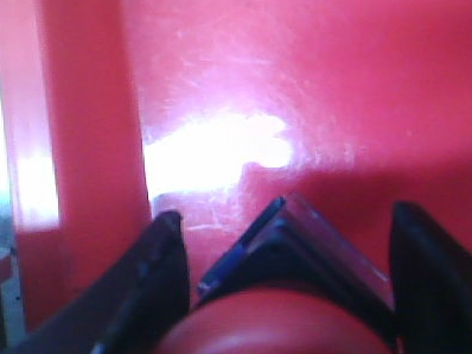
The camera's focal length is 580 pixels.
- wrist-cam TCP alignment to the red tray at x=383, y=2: Right by 1.0 inches and up by 1.4 inches
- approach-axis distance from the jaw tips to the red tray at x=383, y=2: 2.7 inches
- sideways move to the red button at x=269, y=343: Left by 0.2 inches
